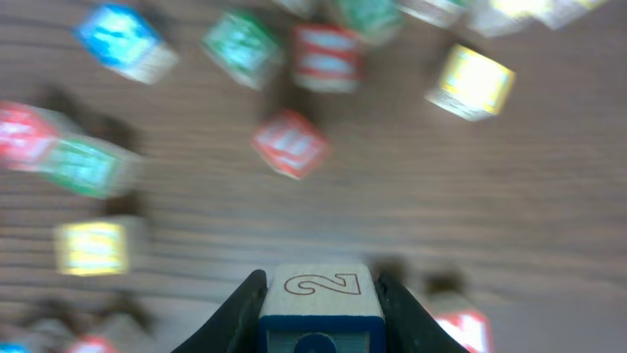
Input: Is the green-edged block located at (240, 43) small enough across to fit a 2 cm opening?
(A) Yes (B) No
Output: (B)
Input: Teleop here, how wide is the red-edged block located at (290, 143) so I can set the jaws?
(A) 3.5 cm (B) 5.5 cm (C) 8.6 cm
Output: (A)
